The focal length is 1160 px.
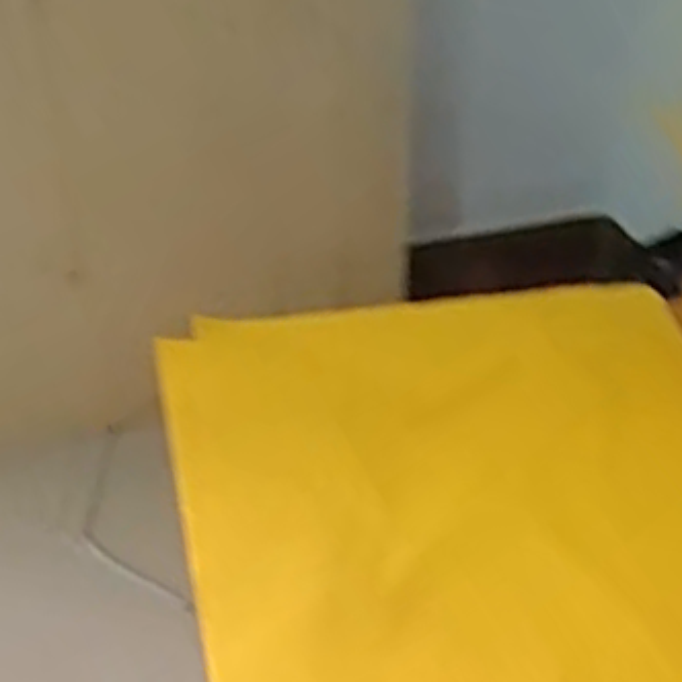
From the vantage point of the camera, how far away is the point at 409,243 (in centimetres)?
132.0

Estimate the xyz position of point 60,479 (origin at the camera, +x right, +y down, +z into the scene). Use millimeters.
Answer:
(-282, 139, 1177)

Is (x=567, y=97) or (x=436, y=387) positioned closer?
(x=436, y=387)

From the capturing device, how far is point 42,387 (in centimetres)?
126.0

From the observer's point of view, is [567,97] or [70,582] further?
[567,97]

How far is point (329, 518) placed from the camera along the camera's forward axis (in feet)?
1.904

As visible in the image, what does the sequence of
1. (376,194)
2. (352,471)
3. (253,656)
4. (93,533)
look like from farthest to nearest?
(376,194)
(93,533)
(352,471)
(253,656)

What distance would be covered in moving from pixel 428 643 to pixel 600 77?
928 mm

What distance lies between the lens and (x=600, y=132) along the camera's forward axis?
4.373 ft

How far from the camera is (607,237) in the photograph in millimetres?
1357

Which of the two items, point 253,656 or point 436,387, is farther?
point 436,387

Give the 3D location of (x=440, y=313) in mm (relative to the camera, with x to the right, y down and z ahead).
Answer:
(60, -17, 701)

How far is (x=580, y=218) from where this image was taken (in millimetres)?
1369

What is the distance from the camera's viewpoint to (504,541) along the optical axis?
0.577 metres

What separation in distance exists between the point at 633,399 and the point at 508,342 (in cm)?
8.1

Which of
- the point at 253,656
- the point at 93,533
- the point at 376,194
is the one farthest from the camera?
the point at 376,194

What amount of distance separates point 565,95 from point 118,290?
551 millimetres

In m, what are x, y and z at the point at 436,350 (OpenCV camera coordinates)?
(0.055, 0.005, 0.672)

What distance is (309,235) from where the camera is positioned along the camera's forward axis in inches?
49.72

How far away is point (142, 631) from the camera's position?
1.153 m

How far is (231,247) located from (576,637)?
76.2cm

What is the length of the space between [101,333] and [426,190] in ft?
1.333

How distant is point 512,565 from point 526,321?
0.579ft
